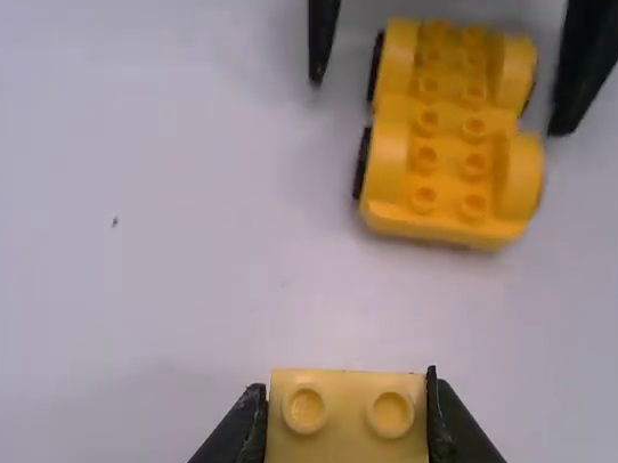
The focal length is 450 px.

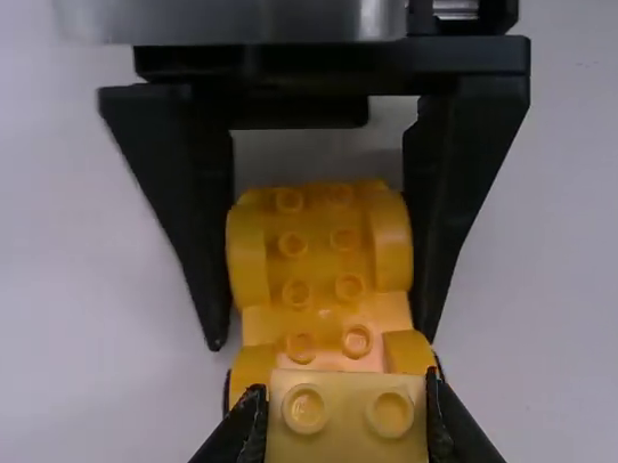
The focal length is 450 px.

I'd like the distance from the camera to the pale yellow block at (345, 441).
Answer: Approximately 8.6cm.
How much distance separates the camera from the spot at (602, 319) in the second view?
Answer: Maybe 15.1cm.
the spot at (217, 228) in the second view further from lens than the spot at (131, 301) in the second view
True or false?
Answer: False
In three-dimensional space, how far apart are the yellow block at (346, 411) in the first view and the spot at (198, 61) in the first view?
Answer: That's roughly 16.3cm.
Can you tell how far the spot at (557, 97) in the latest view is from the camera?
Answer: Close to 19.6cm.
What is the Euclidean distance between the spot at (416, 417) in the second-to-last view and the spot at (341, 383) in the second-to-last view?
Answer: That's roughly 1.6cm.
